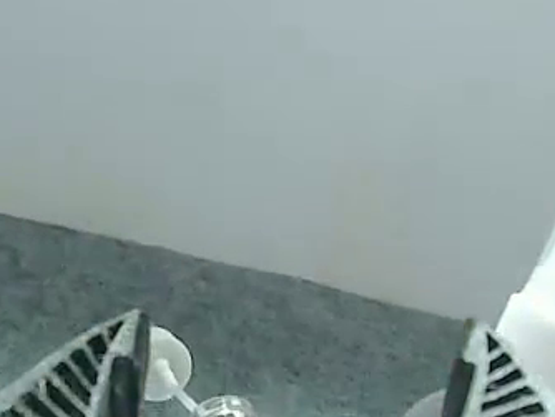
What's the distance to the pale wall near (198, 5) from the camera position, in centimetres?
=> 33.2
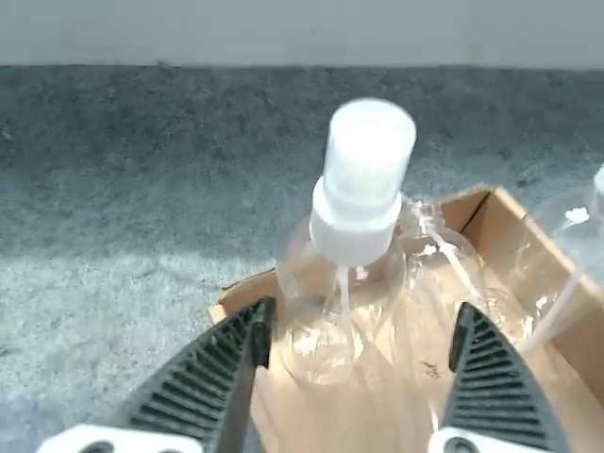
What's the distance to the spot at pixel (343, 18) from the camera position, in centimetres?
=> 30.6
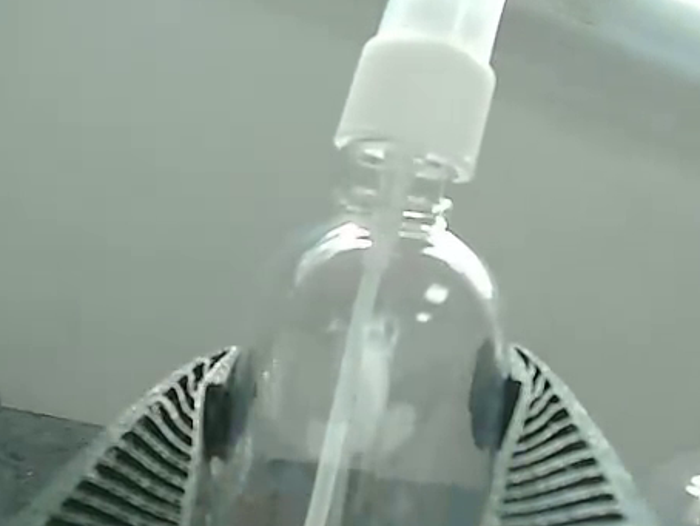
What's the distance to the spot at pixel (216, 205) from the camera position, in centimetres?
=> 44.4
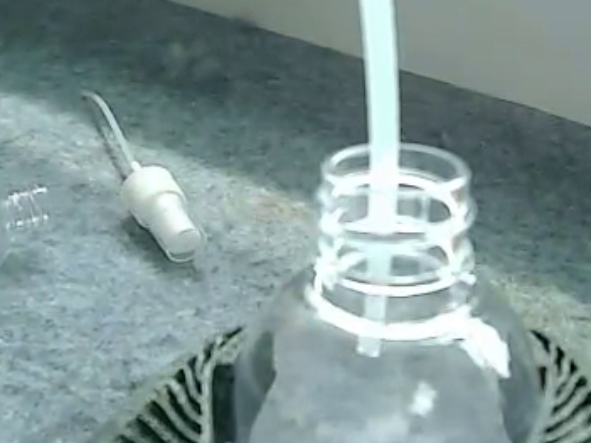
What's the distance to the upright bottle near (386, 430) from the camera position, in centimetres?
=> 9.1
